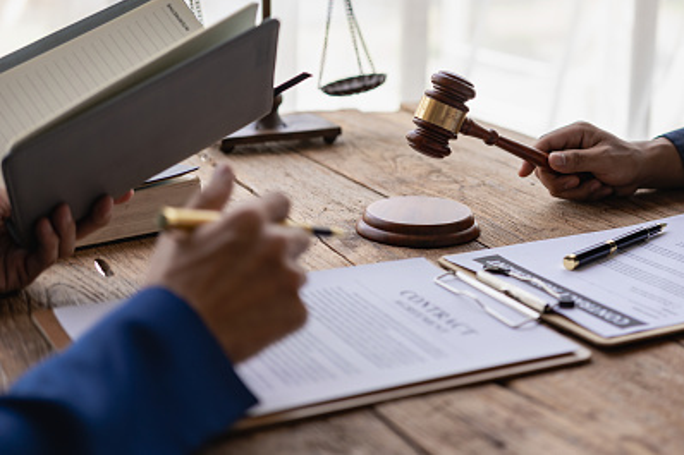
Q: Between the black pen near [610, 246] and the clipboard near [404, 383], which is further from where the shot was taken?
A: The black pen is further.
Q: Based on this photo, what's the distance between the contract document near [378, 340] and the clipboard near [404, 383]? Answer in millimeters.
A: The distance is about 55 mm.
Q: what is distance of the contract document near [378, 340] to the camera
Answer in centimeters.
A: The depth is 91.4 cm.
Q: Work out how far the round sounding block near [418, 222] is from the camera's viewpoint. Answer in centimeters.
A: I'd say 110.6 cm.
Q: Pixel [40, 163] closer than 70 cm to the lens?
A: no
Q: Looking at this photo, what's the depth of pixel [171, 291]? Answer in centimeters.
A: Estimated at 81.9 cm.
